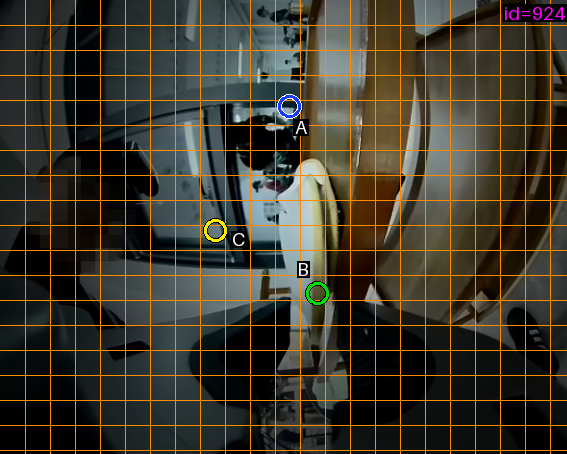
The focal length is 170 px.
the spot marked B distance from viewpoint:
10 centimetres.
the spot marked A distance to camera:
60 centimetres.
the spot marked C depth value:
107 centimetres.
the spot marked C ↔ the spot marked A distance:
84 centimetres.
